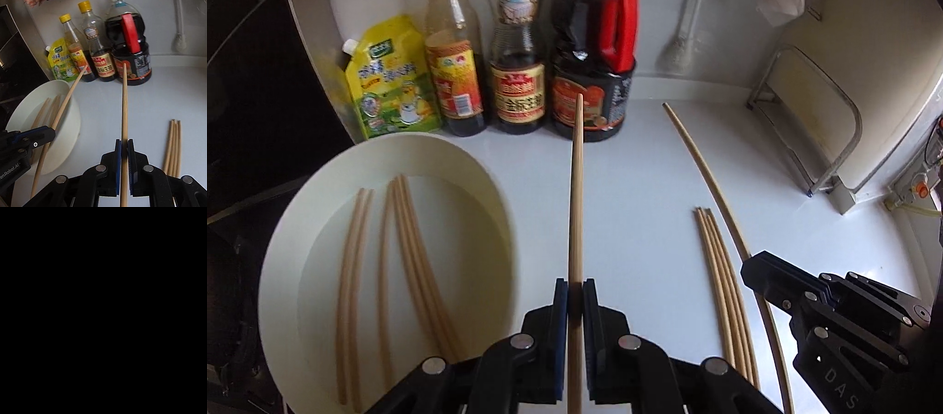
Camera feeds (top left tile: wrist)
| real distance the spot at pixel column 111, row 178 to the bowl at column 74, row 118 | 0.213 m. |
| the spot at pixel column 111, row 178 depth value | 0.068 m. |
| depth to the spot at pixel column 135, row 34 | 0.241 m. |
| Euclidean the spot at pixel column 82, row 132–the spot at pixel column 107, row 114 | 0.078 m. |
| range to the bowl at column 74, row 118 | 0.270 m. |
